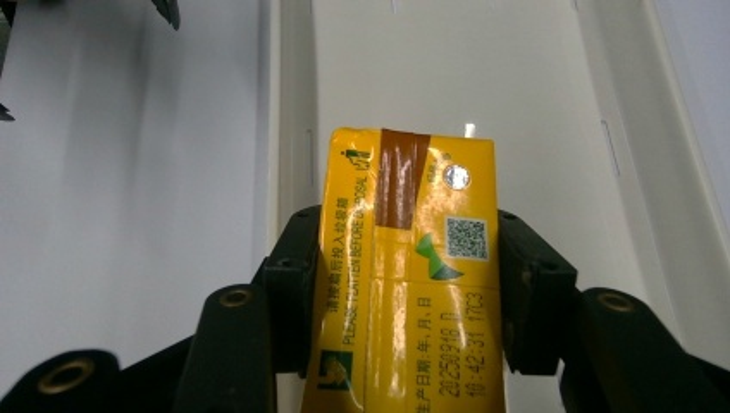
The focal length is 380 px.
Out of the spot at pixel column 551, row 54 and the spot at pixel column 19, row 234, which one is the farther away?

the spot at pixel column 551, row 54

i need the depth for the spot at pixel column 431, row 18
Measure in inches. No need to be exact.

10 inches

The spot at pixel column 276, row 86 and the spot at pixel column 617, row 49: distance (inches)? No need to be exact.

8 inches

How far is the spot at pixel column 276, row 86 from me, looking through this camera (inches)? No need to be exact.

7 inches

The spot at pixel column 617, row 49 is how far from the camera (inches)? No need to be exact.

9 inches

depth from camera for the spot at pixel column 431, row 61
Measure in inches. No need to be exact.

9 inches

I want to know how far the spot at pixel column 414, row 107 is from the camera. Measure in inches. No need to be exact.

9 inches

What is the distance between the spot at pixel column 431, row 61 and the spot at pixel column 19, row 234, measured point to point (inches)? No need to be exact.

10 inches

